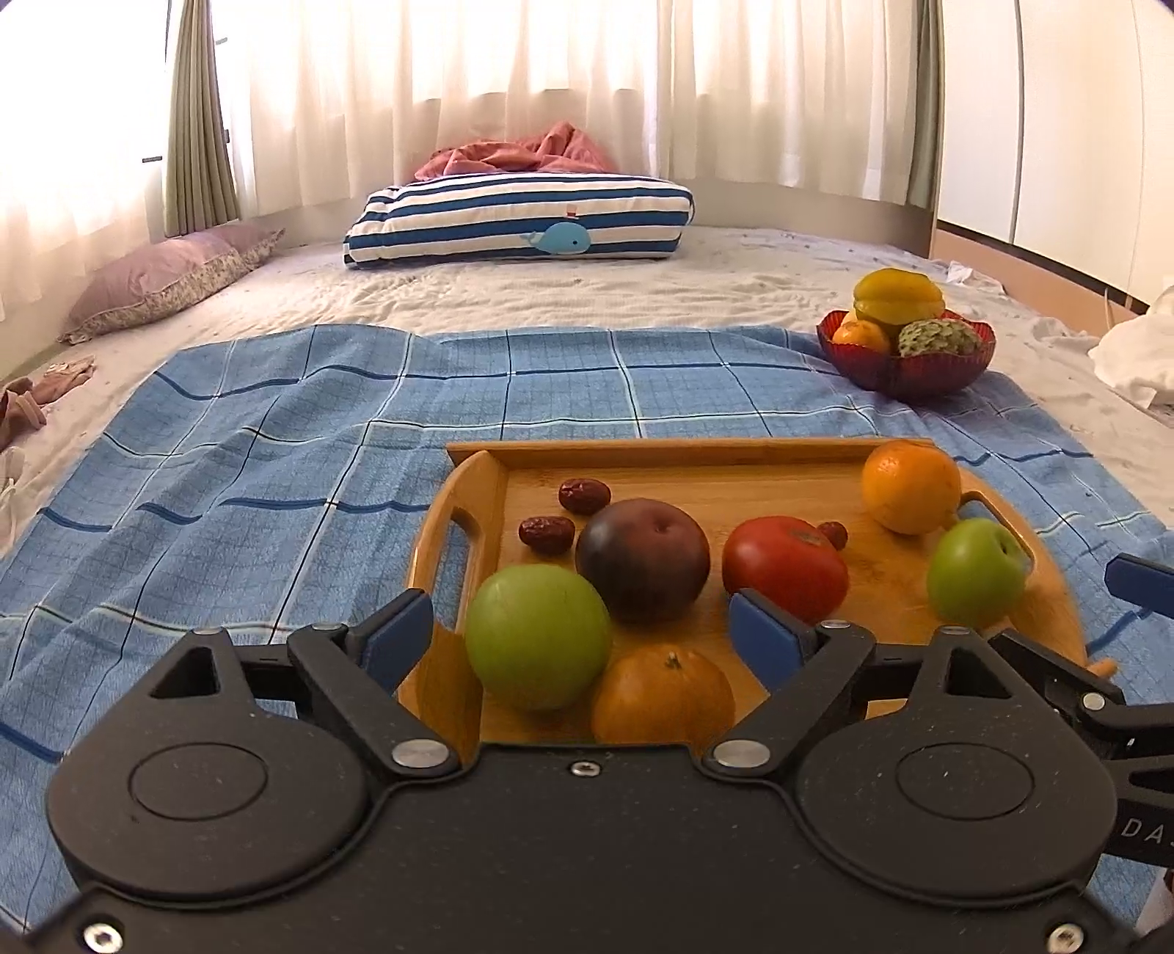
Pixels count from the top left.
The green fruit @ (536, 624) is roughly 5.7 centimetres across.
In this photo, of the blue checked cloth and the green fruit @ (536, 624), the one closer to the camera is the green fruit.
